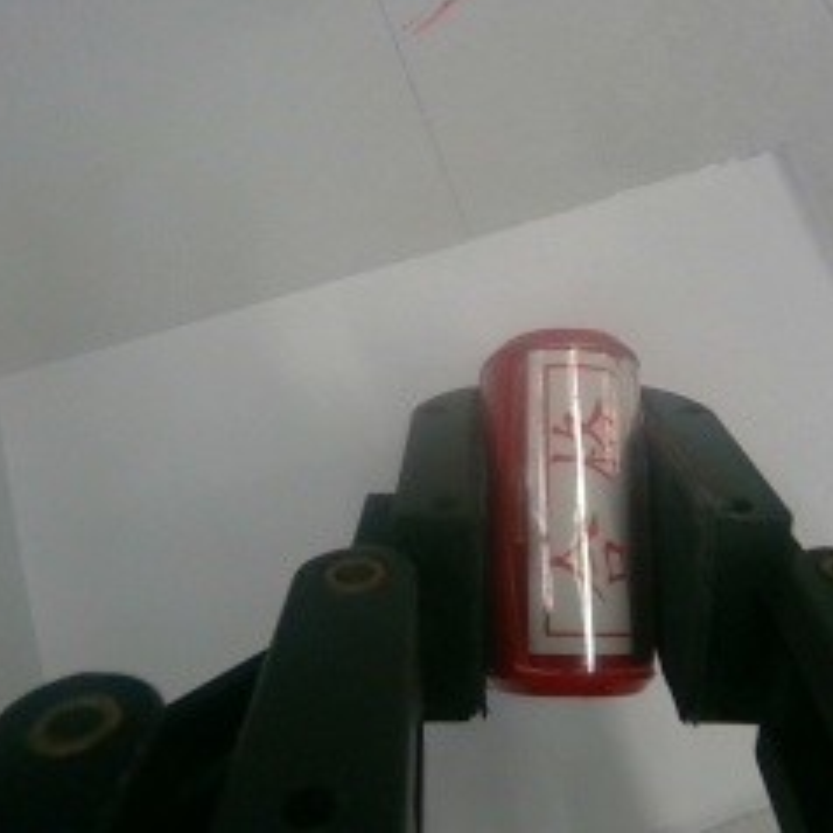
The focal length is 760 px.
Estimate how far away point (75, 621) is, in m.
0.123
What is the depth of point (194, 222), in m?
0.144
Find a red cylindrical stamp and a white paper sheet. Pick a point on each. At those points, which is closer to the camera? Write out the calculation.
Red cylindrical stamp: at (558, 379), depth ≈ 9.3 cm
White paper sheet: at (204, 439), depth ≈ 13.1 cm
Compare the depths: 9.3 < 13.1
Answer: red cylindrical stamp
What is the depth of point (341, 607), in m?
0.065
